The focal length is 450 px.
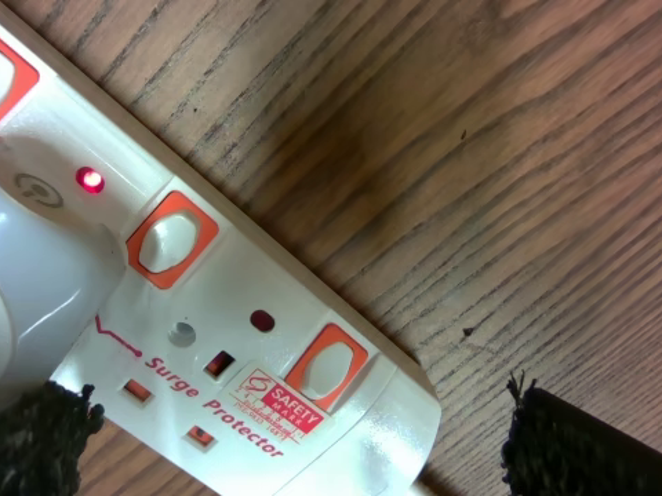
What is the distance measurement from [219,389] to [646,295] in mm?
137

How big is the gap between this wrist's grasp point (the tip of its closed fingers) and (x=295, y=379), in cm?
2.6

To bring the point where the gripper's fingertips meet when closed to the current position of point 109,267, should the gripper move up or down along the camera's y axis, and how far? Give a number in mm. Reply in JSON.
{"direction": "up", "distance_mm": 30}

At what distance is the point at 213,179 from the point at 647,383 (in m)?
0.162

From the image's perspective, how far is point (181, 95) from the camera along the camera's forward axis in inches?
4.73

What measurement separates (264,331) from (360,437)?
43 mm

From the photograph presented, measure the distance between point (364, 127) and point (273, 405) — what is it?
8.1 centimetres

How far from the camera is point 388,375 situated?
12.8 cm

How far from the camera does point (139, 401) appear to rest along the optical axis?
0.393 feet

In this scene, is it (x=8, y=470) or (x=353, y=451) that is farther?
(x=353, y=451)

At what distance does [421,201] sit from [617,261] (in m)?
0.067

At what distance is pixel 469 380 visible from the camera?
0.156 m

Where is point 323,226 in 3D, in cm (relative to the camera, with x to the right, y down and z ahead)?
(-0.2, -0.6, 13.5)

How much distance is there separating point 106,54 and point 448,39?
0.092 m

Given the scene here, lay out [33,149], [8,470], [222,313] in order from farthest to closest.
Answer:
1. [222,313]
2. [33,149]
3. [8,470]

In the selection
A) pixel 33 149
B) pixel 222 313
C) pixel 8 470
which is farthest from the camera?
pixel 222 313

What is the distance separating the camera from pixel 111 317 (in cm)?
11.1

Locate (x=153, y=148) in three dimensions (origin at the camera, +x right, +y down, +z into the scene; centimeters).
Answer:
(-4.6, -2.6, 11.2)

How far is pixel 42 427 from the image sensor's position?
7.6cm

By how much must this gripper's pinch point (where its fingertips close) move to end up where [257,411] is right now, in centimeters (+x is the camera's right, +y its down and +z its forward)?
(-1.4, 1.1, 2.8)

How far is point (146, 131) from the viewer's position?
0.387 feet

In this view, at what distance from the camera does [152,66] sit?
11.7 cm

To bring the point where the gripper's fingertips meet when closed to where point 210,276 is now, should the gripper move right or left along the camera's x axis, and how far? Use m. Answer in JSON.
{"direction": "left", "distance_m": 0.024}

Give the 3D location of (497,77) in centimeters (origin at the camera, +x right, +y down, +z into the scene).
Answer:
(4.6, -4.7, 12.6)

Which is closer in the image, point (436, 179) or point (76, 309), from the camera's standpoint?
point (76, 309)

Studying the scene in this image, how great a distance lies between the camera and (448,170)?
133 millimetres

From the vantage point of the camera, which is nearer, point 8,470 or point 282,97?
point 8,470
